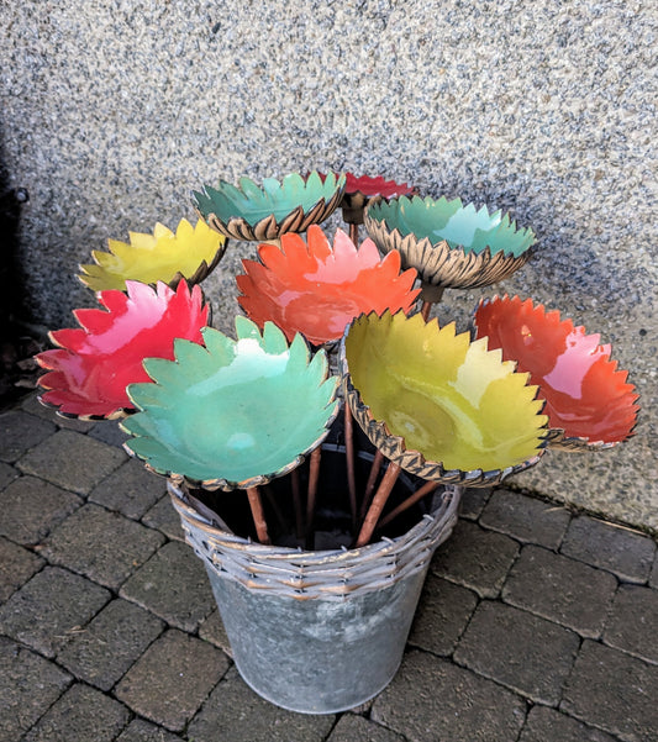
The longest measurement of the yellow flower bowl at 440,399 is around 216 mm.
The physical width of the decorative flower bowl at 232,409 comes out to 208 mm.
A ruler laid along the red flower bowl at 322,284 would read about 181 mm.
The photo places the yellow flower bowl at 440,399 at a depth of 969 mm.
